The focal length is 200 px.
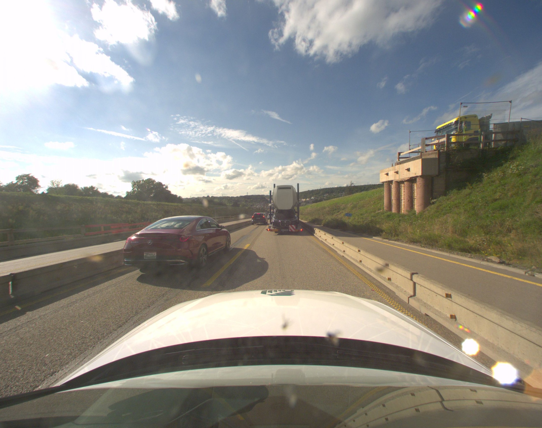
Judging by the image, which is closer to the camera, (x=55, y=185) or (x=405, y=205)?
(x=405, y=205)

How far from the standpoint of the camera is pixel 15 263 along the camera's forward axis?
7574 millimetres

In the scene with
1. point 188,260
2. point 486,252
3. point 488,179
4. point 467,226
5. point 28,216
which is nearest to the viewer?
point 188,260

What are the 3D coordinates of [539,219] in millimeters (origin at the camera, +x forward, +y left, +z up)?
(7870, -10262, -265)

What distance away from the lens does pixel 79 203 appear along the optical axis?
50747 millimetres

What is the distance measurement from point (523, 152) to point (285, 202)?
50.6ft

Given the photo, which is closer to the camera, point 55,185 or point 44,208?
point 44,208

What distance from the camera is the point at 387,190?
65.2ft

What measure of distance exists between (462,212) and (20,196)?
2671 inches

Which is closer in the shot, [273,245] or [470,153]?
[273,245]

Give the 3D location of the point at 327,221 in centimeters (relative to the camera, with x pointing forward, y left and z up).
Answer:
(2201, -577, -92)

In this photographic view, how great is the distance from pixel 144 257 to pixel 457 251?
9.79 meters

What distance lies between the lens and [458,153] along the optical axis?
1451 centimetres

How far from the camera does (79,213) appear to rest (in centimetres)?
4639

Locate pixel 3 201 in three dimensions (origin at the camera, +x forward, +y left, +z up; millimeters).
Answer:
(36658, 49110, 2091)

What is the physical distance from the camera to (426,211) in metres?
14.8

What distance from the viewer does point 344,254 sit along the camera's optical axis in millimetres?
6949

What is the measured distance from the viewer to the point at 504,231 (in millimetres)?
8547

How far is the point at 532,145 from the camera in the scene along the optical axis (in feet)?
41.7

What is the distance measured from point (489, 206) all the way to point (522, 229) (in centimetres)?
326

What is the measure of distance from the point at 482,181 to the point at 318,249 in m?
13.1

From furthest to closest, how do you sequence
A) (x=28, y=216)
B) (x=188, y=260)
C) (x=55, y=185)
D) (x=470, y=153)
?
1. (x=55, y=185)
2. (x=28, y=216)
3. (x=470, y=153)
4. (x=188, y=260)

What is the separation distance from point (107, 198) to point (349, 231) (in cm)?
7421
